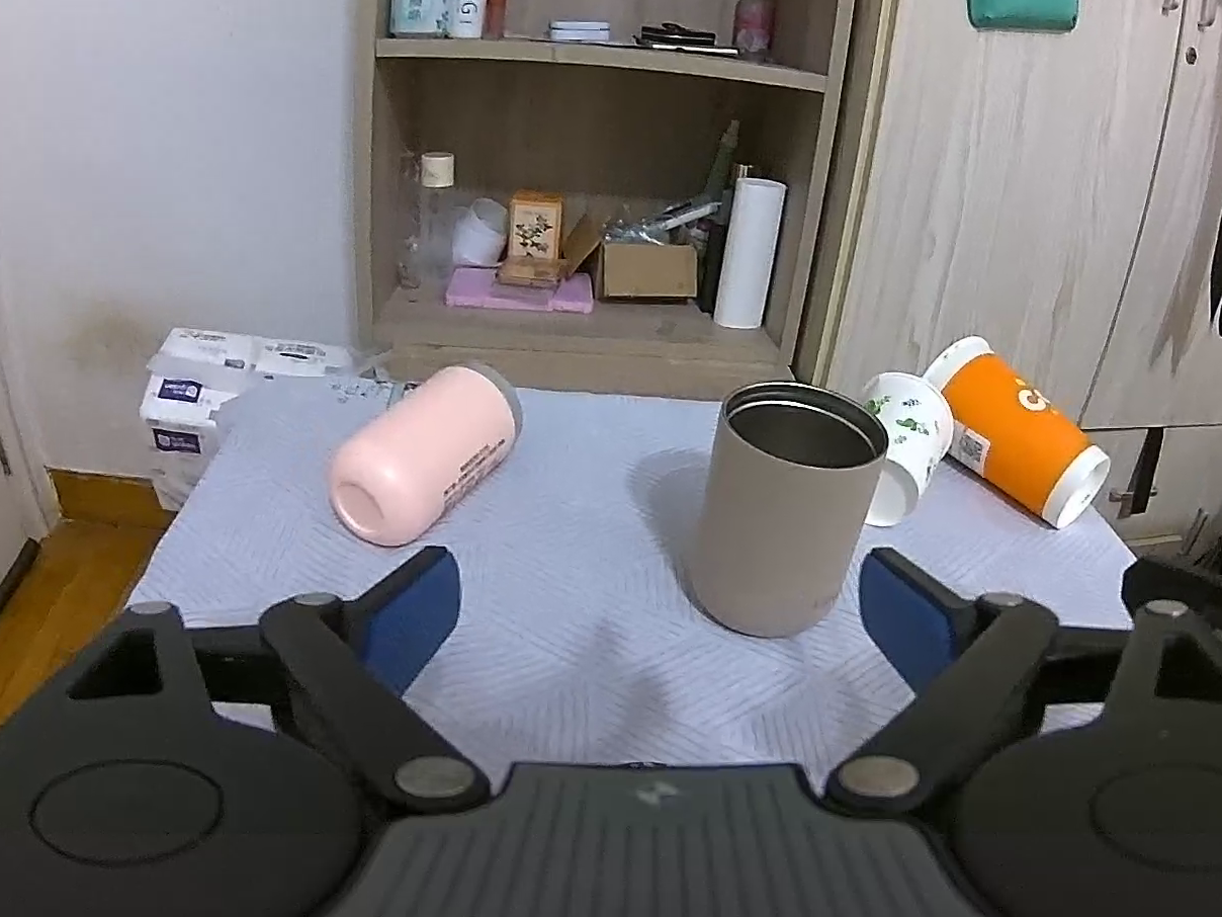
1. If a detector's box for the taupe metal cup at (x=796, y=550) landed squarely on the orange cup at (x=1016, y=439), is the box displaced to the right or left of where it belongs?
right
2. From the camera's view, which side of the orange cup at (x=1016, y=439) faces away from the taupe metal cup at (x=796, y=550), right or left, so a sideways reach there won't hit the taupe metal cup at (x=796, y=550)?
right
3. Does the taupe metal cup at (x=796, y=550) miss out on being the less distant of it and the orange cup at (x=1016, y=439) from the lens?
no
